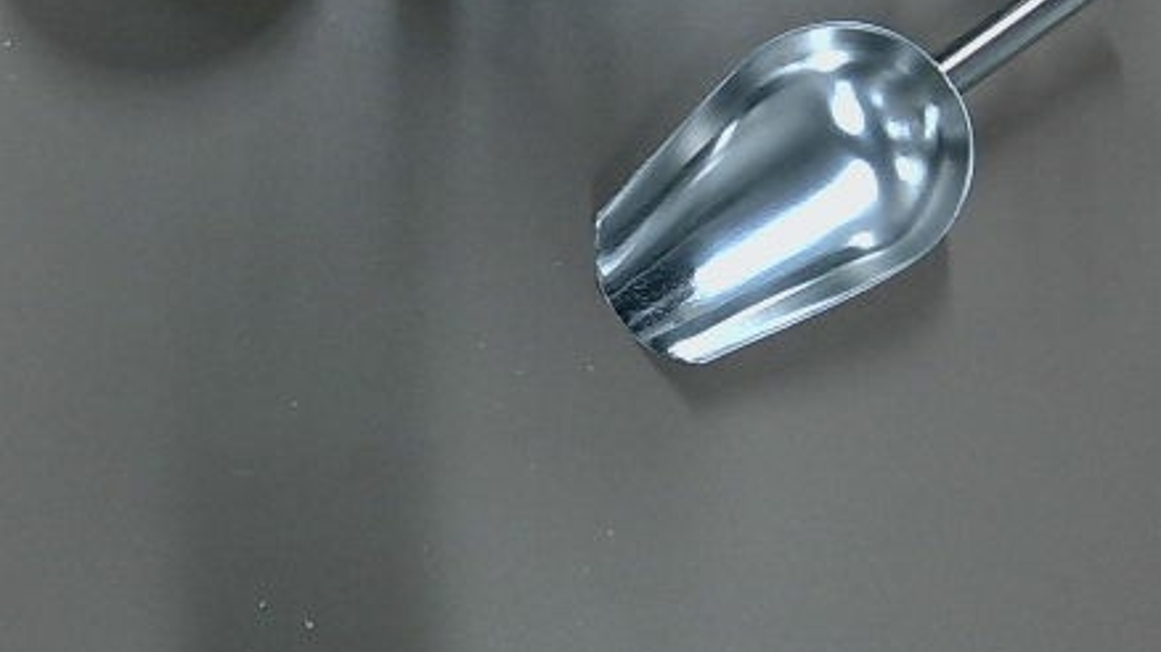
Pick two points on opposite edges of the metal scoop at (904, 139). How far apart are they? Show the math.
True size ≈ 8.7 cm
Edges: (796, 31), (963, 198)
Apparent size = √((963 − 796)² + (198 − 31)²) = 236 px
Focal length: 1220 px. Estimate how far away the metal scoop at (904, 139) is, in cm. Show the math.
Depth = focal length × true size ÷ apparent size = 1220 × 8.7 ÷ 236 = 45.0 cm
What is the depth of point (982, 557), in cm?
46.3
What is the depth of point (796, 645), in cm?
45.9
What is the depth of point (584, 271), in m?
0.481
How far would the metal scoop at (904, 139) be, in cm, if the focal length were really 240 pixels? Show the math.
Depth = focal length × true size ÷ apparent size = 240 × 8.7 ÷ 236 = 8.8 cm
